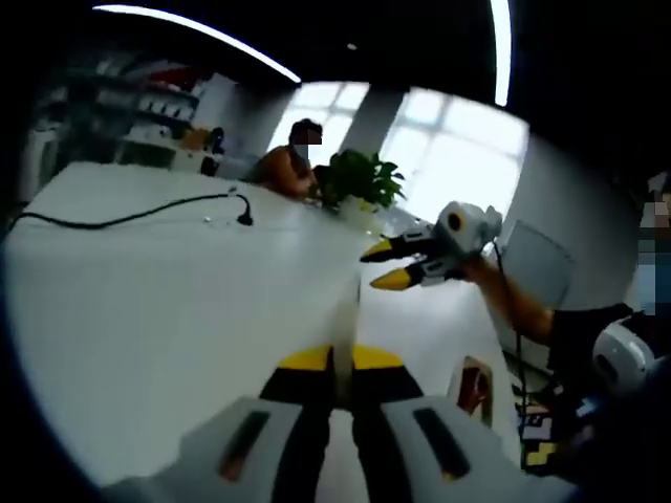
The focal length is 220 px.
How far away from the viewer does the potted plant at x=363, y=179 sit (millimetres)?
974 mm
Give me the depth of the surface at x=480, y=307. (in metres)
0.552 m
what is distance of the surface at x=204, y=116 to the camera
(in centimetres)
321.9 cm
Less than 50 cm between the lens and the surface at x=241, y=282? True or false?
True
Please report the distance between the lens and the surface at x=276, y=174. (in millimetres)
1109 mm
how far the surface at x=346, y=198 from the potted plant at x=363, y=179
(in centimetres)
11.8 cm
